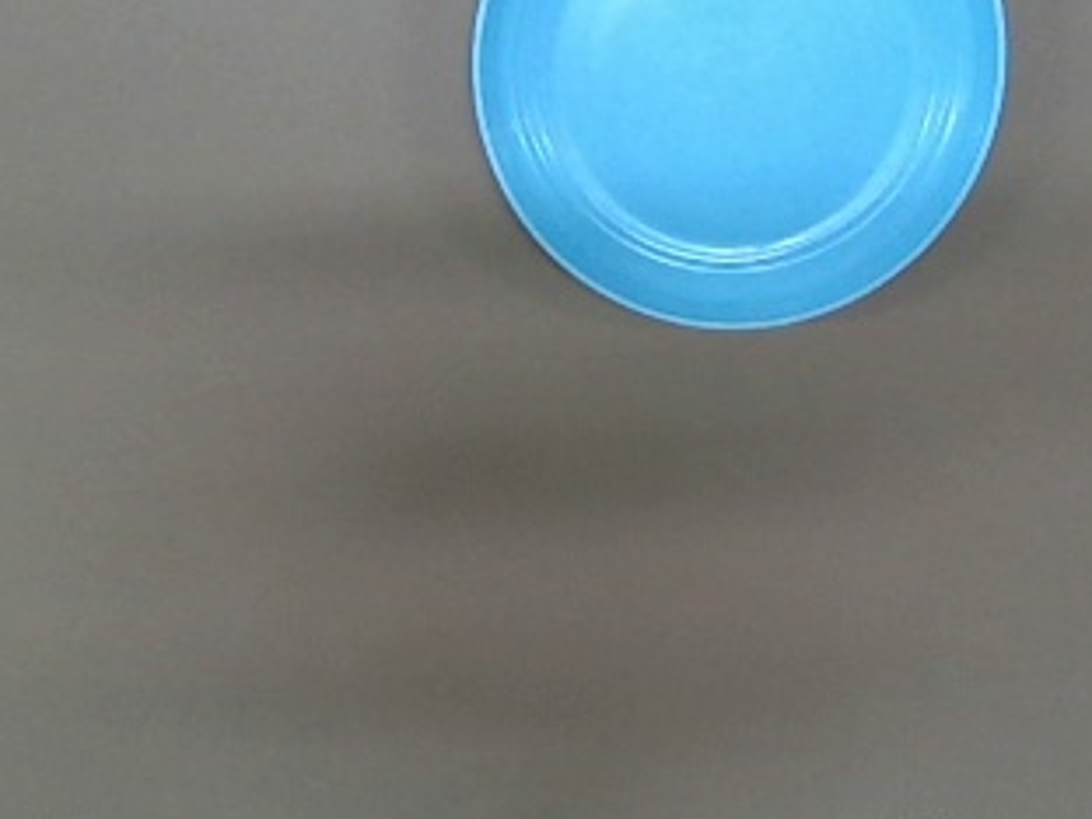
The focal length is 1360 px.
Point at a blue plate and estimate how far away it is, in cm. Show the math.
Position in the image: (743, 54)
Endpoints: (470, 61), (1006, 61)
Size in pixels = 1006 − 470 = 536 px
True size ≈ 19.8 cm
Distance = focal length × true size ÷ size in pixels = 1360 × 19.8 ÷ 536 = 50.2 cm
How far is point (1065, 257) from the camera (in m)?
0.548
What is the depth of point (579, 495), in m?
0.575
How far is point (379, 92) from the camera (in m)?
0.527
